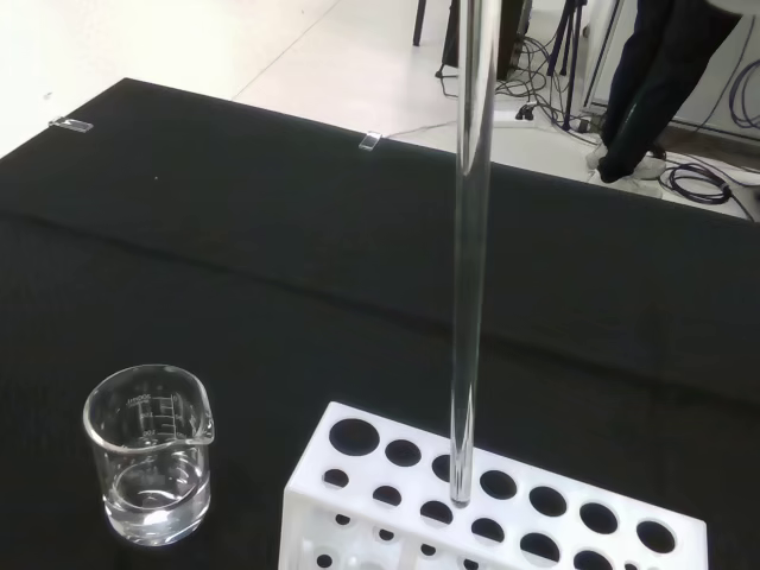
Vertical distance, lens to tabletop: 16.6in
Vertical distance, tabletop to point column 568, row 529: 3.7in
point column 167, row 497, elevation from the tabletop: 1.8in
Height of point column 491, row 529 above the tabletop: 3.3in
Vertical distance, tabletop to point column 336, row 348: 0.0in
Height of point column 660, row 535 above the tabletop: 3.5in
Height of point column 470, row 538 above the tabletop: 3.5in
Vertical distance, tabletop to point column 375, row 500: 3.4in
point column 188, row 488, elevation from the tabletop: 1.6in
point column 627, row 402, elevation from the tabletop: 0.0in
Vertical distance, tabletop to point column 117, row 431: 2.2in
